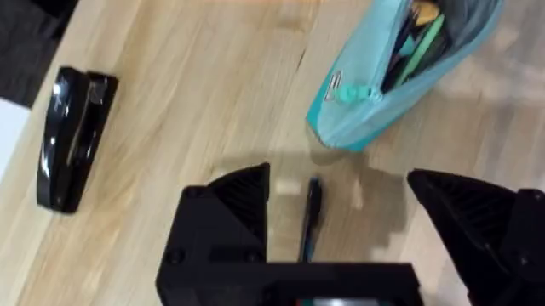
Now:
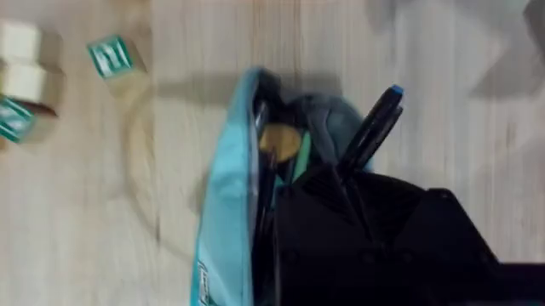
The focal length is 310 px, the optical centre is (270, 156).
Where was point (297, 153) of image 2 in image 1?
[431, 23]
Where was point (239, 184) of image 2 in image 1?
out of view
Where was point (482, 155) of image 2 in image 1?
out of view
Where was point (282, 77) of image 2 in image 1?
out of view
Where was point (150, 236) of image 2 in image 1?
[294, 61]
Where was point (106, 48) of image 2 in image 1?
out of view
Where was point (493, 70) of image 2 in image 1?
out of view
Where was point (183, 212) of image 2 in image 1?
[324, 52]
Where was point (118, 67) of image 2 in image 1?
out of view
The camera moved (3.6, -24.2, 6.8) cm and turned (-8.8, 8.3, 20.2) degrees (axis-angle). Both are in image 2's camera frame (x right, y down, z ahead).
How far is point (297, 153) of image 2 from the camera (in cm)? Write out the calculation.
In image 1: (431, 23)
Lens distortion: small
With the camera's turn undone = (431, 23) rotated by (8.8, -8.3, -20.2) degrees = (326, -71)
Disparity in y = -71 − 153 = -224 px
Pixels from centre = -71 − 156 = -227 px
Depth = (focal length × move down − pixels from centre × move ahead) ÷ disparity = (310 × (-24.2) − (-227) × 6.8) ÷ (-224) = (-7502 − (-1543.6)) ÷ (-224) = -5958.4 ÷ (-224) = 26.6 cm
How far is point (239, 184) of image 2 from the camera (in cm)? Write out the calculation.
In image 1: out of view, so can't triangulate
Depth by eye ≈ 20.1 cm
